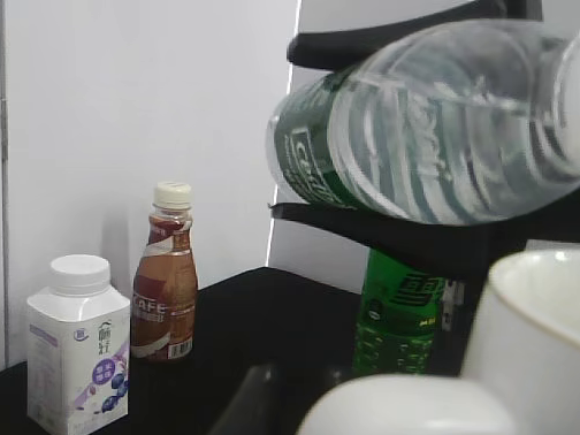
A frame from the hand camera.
[INFO] the bottle at (165, 284) end-to-end length: 163 millimetres.
[INFO] true width of the bottle at (165, 284): 54 millimetres.
